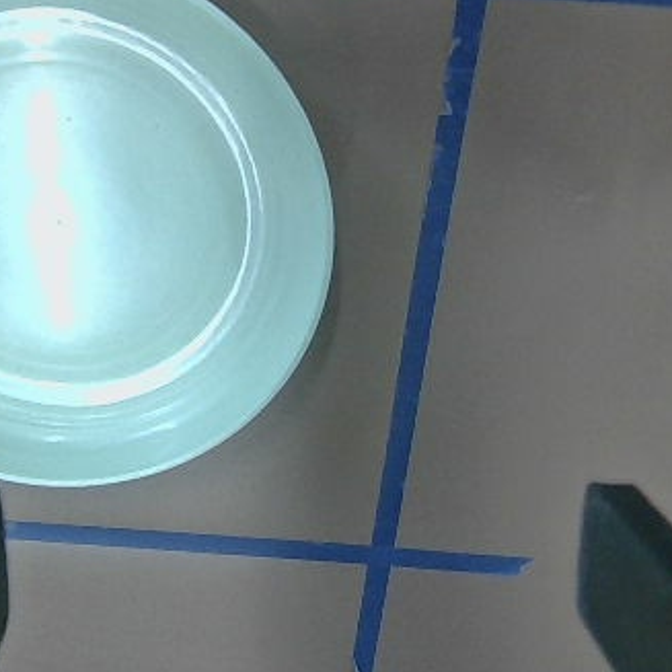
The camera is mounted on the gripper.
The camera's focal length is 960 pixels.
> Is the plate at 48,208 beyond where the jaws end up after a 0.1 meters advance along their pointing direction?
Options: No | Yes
Yes
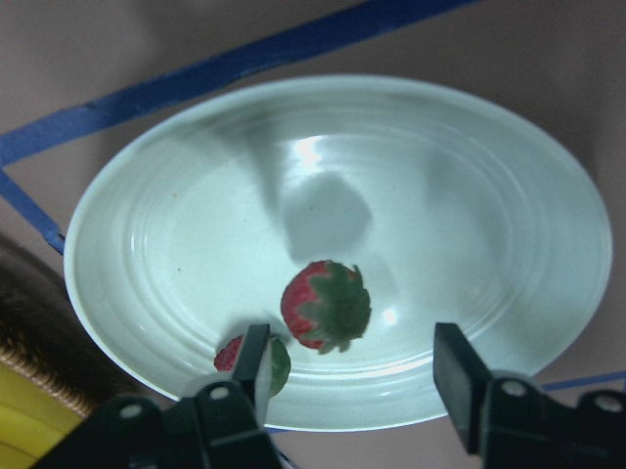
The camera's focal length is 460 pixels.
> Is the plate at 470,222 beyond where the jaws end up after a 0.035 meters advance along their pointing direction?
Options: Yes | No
No
